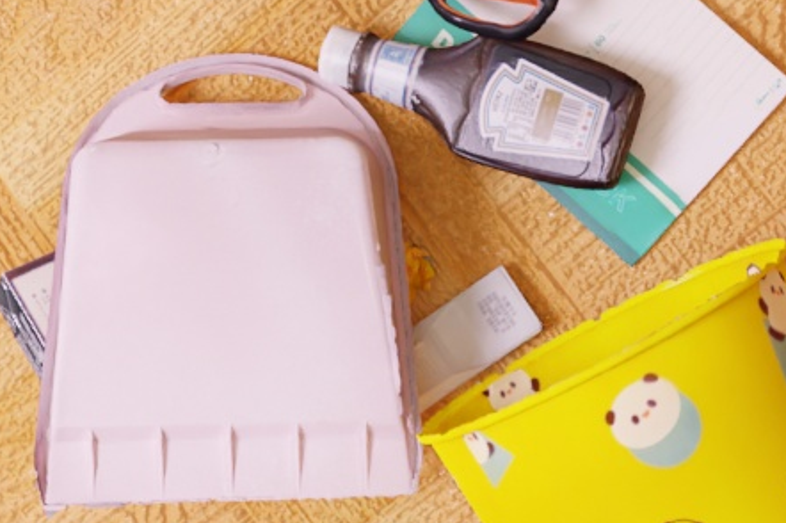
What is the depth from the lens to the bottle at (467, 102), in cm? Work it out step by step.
Edge pixels: (322, 47), (633, 139)
True size parallel to the image plane ≈ 19.7 cm
Apparent size = sqrt((633 - 322)^2 + (139 - 47)^2) = 324 px
Focal length ≈ 1630 px
Distance from the camera = focal length * true size / apparent size = 1630 * 19.7 / 324 = 99.1 cm
